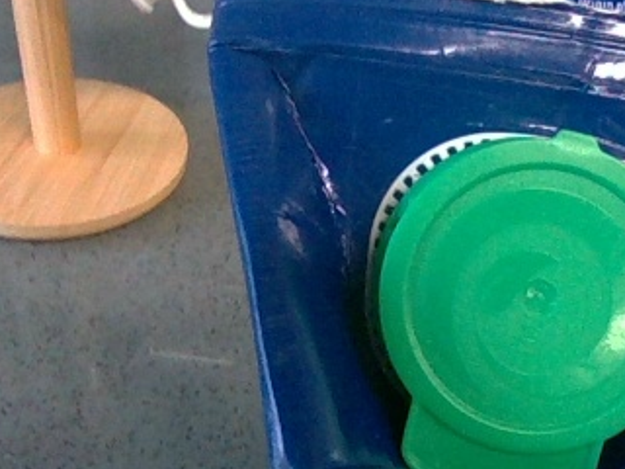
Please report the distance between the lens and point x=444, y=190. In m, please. 0.073 m
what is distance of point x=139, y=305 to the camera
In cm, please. 33.6 cm
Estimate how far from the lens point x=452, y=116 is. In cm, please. 7.8 cm
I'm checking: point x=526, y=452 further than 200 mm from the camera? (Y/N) N
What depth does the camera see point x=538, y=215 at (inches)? 2.8 in
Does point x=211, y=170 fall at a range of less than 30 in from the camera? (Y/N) Y
